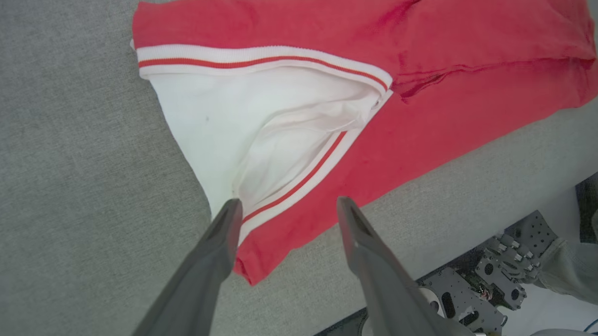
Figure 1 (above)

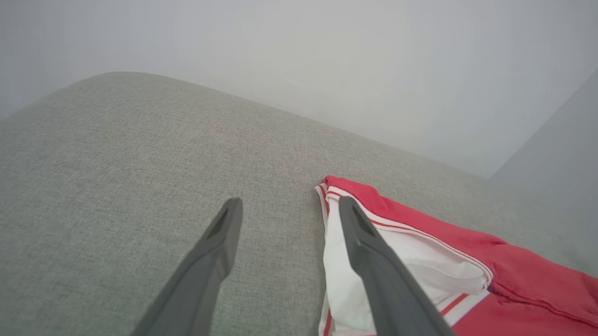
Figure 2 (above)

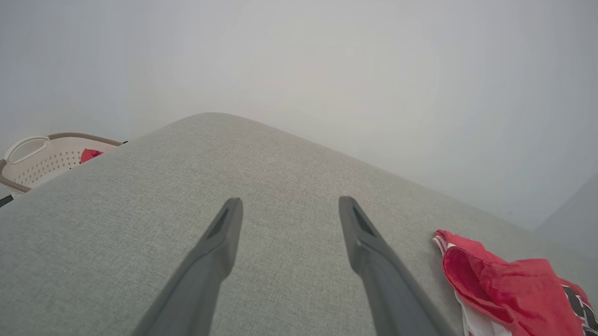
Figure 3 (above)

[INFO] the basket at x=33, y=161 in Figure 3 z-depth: 560 mm
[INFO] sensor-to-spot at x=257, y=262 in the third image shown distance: 227 mm
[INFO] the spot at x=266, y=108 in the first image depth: 177 mm
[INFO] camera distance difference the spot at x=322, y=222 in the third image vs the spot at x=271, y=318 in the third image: 87 mm
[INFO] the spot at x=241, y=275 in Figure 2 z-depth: 168 mm
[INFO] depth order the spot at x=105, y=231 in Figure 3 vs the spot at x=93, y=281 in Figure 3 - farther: the spot at x=105, y=231 in Figure 3
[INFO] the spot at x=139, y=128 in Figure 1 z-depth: 169 mm
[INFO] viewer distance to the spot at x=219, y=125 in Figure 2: 283 mm
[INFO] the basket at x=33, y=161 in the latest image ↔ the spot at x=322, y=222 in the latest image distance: 748 mm
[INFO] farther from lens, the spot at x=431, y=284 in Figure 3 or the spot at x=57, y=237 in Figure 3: the spot at x=431, y=284 in Figure 3
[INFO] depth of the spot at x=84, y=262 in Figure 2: 145 mm
